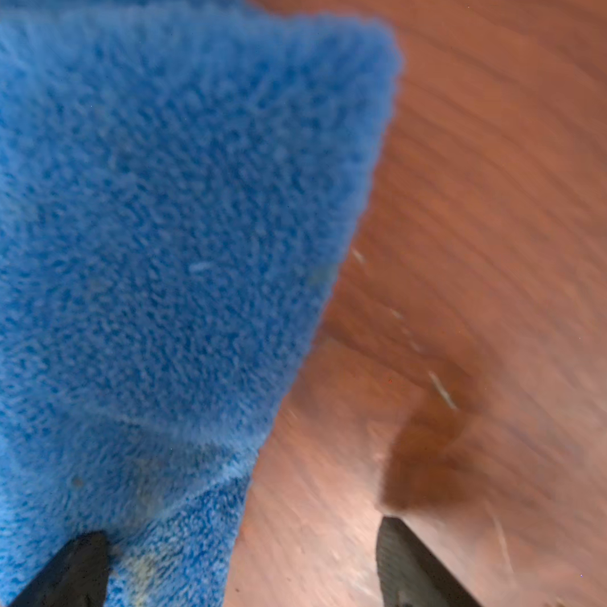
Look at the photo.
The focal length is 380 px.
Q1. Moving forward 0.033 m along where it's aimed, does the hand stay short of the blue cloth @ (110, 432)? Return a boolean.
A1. False

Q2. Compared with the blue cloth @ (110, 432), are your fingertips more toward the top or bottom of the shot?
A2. Bottom

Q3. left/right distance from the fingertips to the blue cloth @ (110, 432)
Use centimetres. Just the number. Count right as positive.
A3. -3.6

